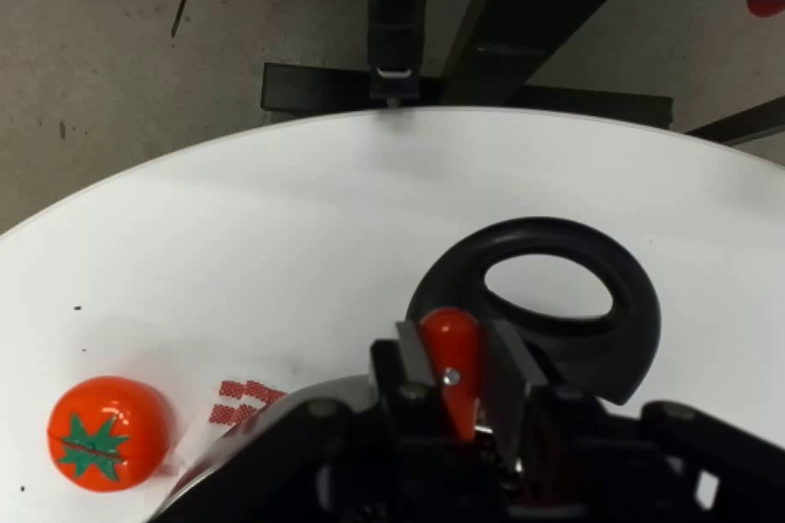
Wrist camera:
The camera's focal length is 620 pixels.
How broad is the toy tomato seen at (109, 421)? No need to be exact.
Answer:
6 cm
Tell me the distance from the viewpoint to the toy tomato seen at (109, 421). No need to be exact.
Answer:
30 cm
